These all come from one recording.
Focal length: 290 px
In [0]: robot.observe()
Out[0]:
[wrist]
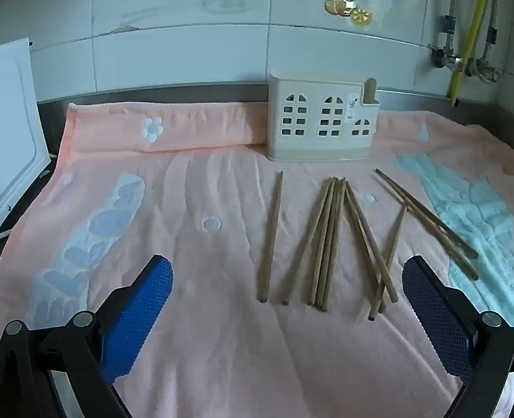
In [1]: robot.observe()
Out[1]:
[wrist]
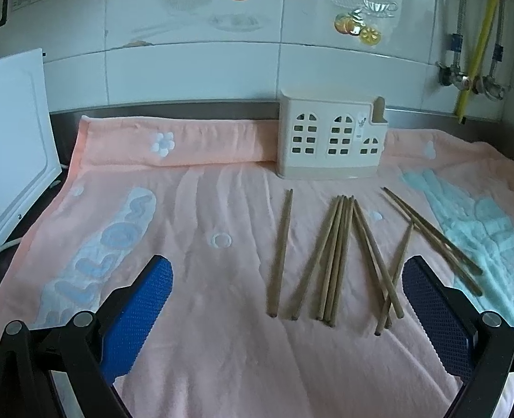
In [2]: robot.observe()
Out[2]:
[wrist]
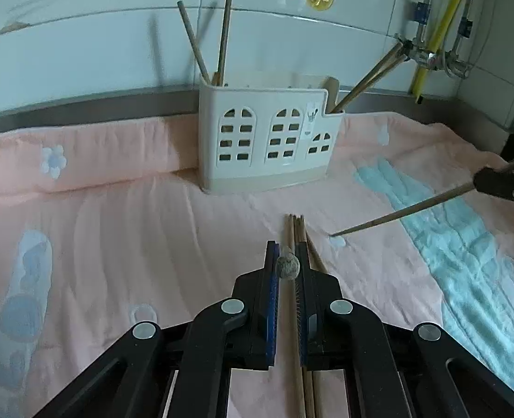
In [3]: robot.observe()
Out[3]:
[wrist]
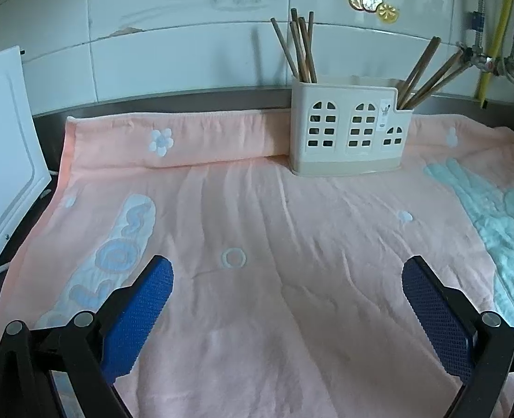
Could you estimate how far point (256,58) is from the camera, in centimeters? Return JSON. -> {"answer_cm": 40.9}
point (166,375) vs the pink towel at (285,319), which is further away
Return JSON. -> {"answer": "pink towel at (285,319)"}
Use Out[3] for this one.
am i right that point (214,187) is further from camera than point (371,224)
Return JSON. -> {"answer": true}
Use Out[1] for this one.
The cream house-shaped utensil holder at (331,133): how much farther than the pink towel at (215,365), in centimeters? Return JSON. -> {"answer_cm": 22.6}
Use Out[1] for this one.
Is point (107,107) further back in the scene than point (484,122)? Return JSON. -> {"answer": false}
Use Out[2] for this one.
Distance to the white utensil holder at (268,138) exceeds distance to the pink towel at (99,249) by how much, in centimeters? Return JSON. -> {"answer_cm": 6.5}
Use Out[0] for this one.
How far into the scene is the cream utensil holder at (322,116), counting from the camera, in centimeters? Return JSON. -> {"answer_cm": 43.5}
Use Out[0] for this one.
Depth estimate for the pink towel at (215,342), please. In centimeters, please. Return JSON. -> {"answer_cm": 22.5}
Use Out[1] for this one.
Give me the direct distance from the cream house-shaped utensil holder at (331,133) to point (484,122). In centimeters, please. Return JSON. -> {"answer_cm": 48.3}
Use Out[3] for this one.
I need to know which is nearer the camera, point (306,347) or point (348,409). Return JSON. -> {"answer": "point (348,409)"}
